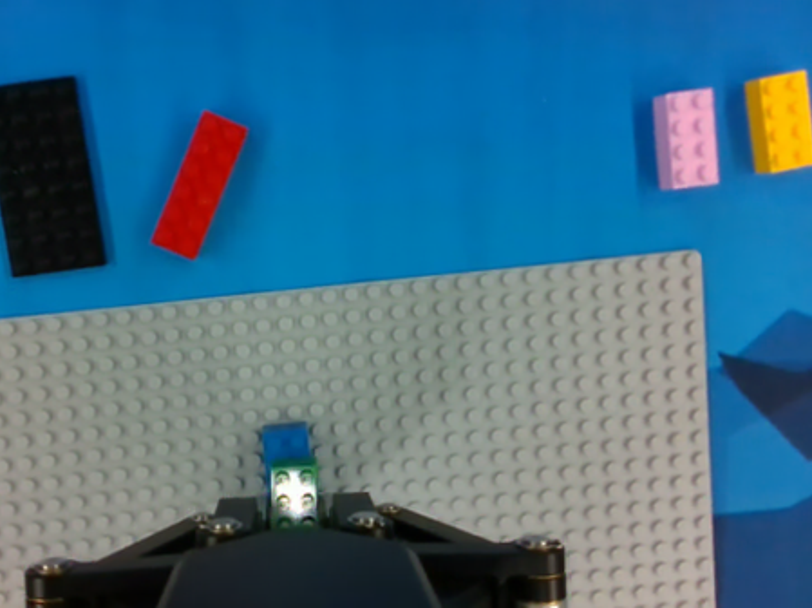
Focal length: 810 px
### How long is the yellow Lego block at (776, 93) in actual size?
about 3.2 cm

